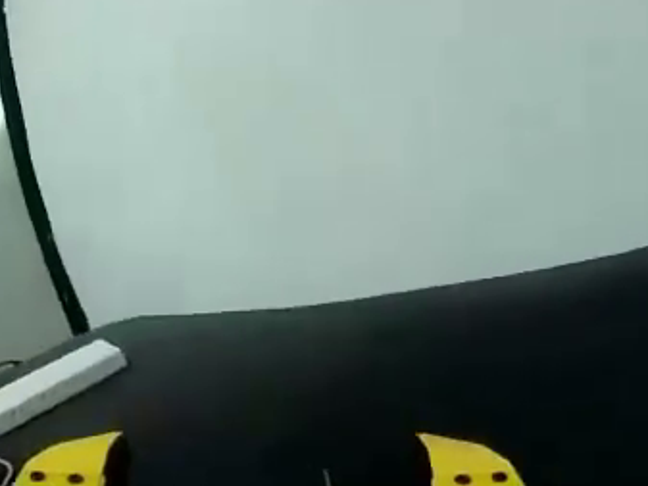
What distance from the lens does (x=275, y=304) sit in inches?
21.43

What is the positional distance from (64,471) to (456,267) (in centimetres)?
37.4

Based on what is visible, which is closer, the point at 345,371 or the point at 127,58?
the point at 345,371

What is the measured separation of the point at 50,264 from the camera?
3.154 ft

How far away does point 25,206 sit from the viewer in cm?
93.6

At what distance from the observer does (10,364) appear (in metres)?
0.824

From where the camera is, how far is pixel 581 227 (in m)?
0.311

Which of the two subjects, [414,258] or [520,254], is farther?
[414,258]

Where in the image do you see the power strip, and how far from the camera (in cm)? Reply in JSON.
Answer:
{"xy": [47, 383], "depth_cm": 37.1}

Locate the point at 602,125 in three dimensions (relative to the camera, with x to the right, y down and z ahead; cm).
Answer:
(23.9, -9.8, 27.5)

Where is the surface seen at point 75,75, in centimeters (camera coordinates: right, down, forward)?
(-50.3, -35.6, 67.9)

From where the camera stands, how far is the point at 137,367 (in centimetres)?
44.3

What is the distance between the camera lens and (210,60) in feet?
1.567

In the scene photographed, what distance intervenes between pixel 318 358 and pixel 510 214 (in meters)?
0.214

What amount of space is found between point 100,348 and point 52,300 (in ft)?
2.334

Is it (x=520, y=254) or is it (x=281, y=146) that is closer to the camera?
(x=520, y=254)

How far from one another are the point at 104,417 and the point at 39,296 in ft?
2.837

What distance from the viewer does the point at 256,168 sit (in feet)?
1.617
